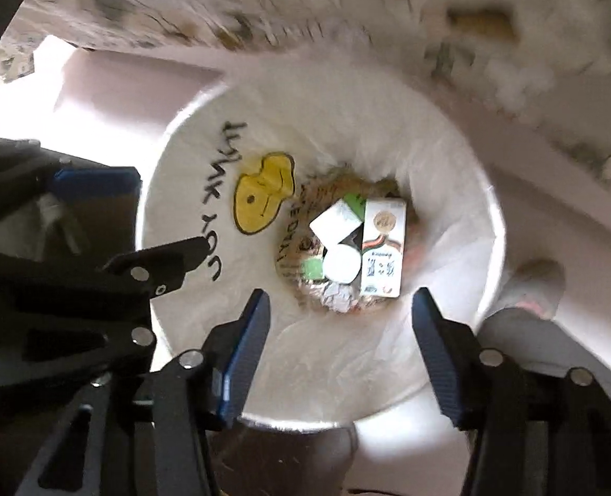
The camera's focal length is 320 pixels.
The camera depth at pixel <352, 228> is forty-one centimetres.
The camera depth at pixel <576, 296> is thirty-five centimetres.
The camera depth at pixel <442, 342> is nine centimetres.
The camera depth at pixel <571, 447> is four centimetres.
The camera depth at pixel <590, 291> is thirty-four centimetres.
